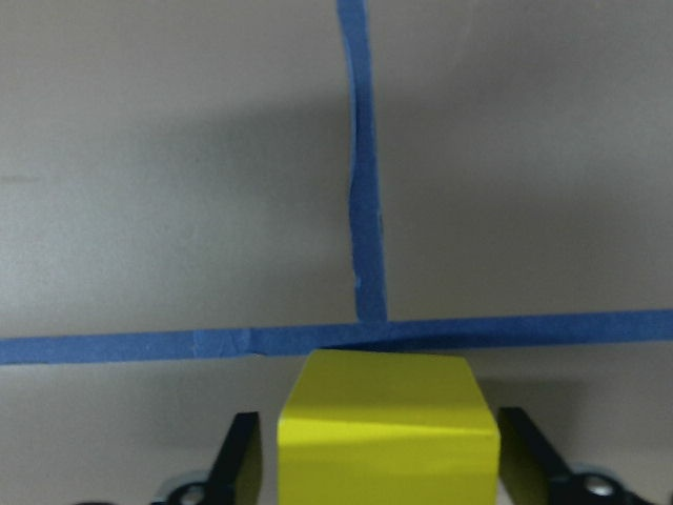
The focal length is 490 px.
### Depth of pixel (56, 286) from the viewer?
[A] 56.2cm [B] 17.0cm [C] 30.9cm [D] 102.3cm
[B]

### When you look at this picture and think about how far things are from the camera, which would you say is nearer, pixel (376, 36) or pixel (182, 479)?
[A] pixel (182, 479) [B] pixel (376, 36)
[B]

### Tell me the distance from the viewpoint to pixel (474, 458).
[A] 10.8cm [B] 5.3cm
[A]

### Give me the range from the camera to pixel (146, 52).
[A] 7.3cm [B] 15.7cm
[B]

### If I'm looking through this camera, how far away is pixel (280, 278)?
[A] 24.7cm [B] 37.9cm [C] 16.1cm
[C]

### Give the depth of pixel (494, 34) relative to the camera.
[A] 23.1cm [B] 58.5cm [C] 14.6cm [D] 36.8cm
[C]

